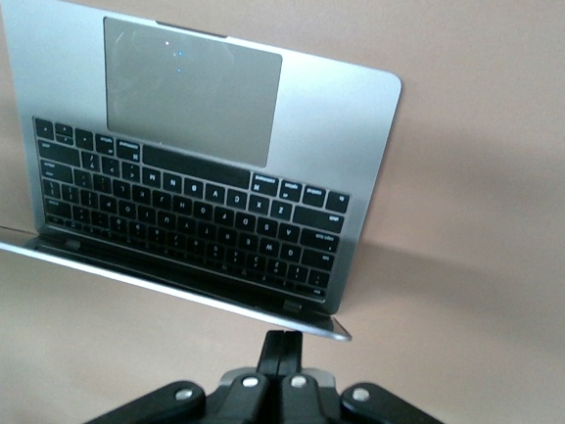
Let me know the length of the laptop. In millimetres, please.
301 millimeters
Determine the physical width of the laptop. In millimetres, please.
205 millimeters
